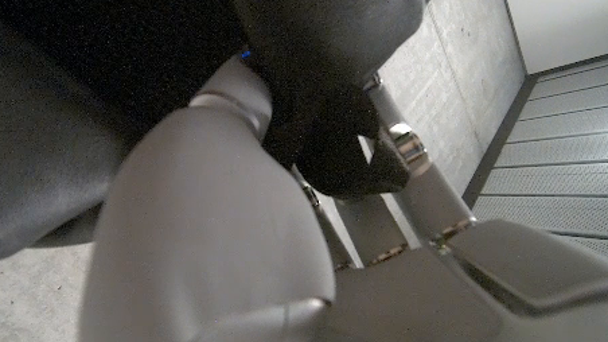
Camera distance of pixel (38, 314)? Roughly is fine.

0.6 m.

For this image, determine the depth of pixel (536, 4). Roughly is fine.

1.9 m.

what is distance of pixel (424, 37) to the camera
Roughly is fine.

1.5 m.

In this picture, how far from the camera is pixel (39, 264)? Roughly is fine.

0.6 m.

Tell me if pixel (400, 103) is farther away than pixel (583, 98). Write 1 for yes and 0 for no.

0

